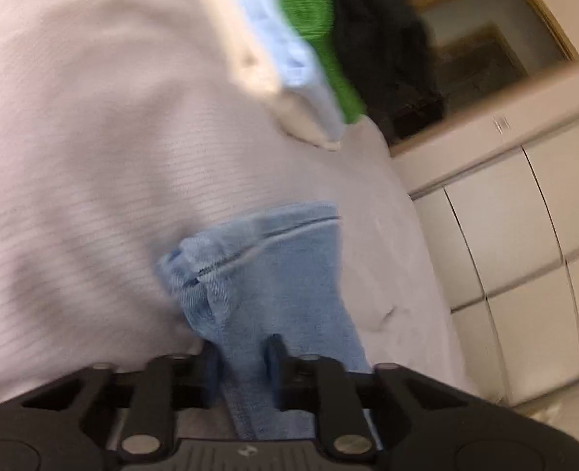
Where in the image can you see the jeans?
(285, 293)

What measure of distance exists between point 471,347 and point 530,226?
2.883ft

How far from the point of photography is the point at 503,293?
6.669ft

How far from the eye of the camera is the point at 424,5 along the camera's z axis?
201.3 centimetres

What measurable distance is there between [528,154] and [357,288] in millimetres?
2232

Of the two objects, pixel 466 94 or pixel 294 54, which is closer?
pixel 294 54

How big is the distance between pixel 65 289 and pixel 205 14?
0.941ft

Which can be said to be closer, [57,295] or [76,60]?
[57,295]

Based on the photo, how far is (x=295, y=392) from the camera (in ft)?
0.31

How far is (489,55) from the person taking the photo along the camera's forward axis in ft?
9.38

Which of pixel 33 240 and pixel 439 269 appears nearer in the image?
pixel 33 240

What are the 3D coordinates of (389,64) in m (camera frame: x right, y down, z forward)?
(0.109, -0.181, 0.345)

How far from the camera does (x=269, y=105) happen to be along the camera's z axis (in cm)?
32.3

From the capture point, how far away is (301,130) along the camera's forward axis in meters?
0.41

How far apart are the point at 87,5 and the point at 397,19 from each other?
0.825 ft

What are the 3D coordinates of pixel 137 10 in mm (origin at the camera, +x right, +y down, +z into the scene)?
(-94, -149, 188)

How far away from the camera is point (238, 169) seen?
0.691 ft

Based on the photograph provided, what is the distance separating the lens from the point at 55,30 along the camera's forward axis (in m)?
0.12
